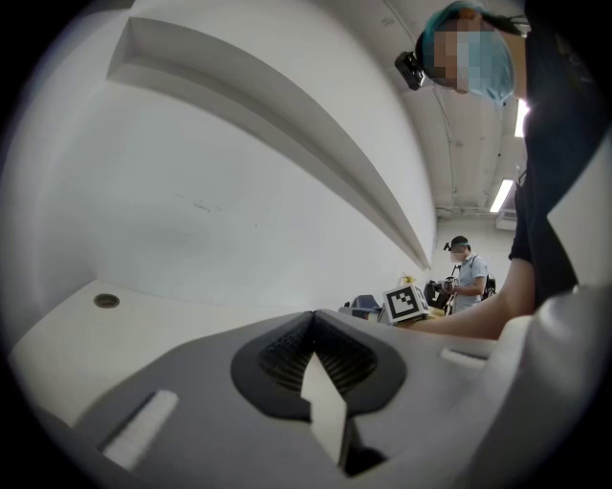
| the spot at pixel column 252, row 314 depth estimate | 18.4 inches. |
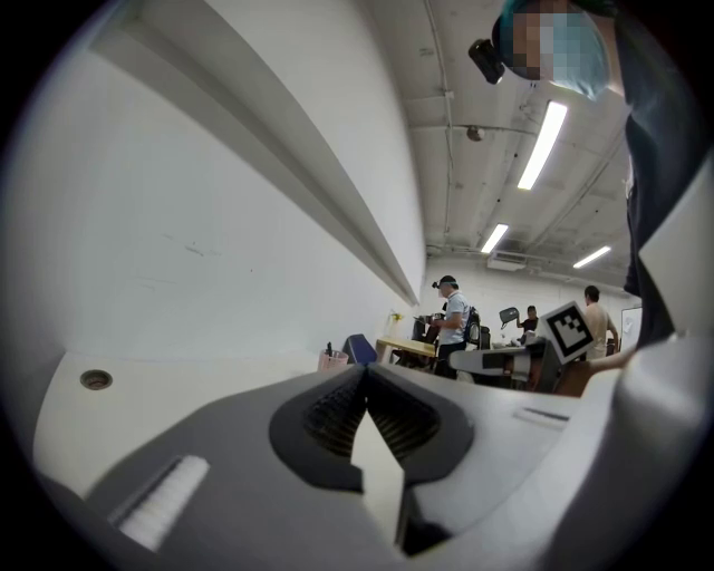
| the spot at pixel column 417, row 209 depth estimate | 90.7 inches. |
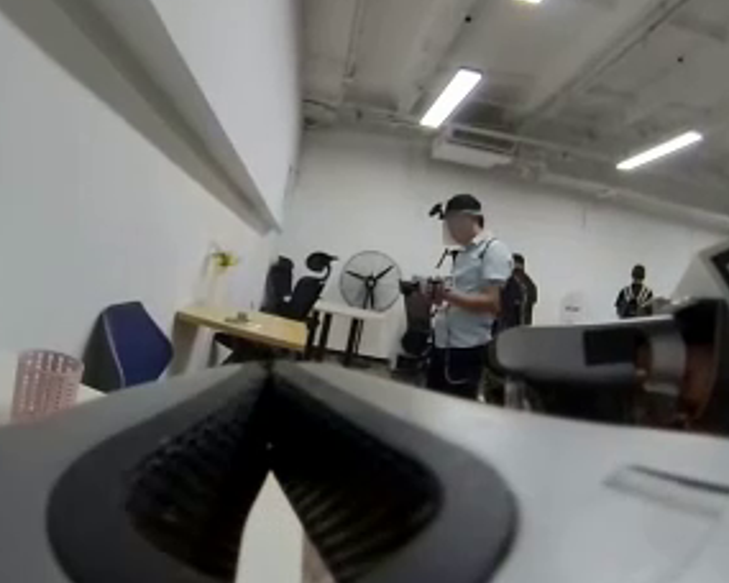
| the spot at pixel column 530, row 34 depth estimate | 117.9 inches. |
